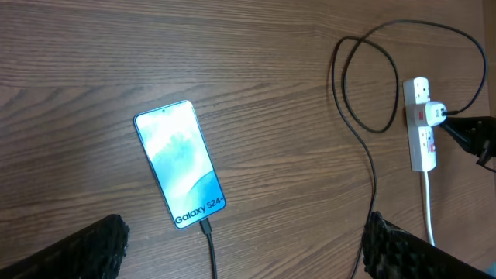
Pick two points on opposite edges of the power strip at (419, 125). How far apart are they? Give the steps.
Actual size ~ 20.2 cm
Edges: (415, 78), (424, 170)
Size in the image = sqrt((424 - 415)**2 + (170 - 78)**2) = 92 px
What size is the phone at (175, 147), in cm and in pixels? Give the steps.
Actual size ~ 15.5 cm
Edges: (161, 108), (202, 218)
Size in the image = sqrt((202 - 161)**2 + (218 - 108)**2) = 117 px
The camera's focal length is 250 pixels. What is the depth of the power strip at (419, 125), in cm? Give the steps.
Depth = focal length * actual size / size in the image = 250 * 20.2 / 92 = 54.9 cm
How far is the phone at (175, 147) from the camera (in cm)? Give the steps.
Depth = focal length * actual size / size in the image = 250 * 15.5 / 117 = 33.1 cm
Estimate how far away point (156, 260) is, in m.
0.322
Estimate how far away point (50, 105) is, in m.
0.274
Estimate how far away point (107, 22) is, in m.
0.300
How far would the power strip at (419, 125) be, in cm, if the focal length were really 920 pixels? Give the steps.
Depth = focal length * actual size / size in the image = 920 * 20.2 / 92 = 202.0 cm
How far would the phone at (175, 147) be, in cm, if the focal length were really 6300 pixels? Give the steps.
Depth = focal length * actual size / size in the image = 6300 * 15.5 / 117 = 834.6 cm
